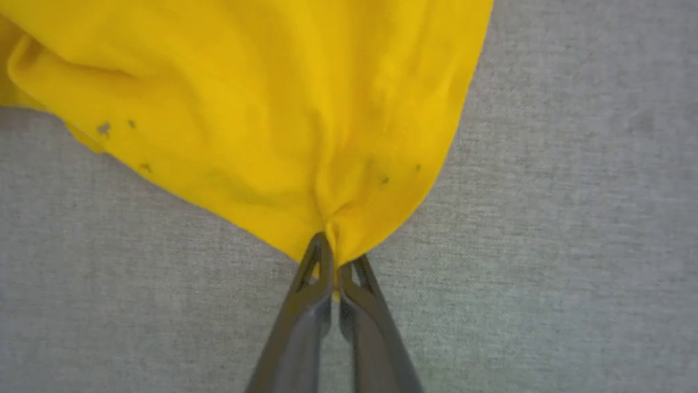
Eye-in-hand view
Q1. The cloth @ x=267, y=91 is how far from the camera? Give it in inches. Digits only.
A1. 4.0

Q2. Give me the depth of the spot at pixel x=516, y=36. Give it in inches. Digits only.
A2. 4.2

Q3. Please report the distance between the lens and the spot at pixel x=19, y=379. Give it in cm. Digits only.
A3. 9.9

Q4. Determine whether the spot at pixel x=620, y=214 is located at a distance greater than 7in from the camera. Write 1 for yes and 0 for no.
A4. 0

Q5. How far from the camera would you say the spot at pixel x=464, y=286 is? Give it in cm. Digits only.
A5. 10.3

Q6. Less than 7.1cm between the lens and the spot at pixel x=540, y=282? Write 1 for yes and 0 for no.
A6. 0

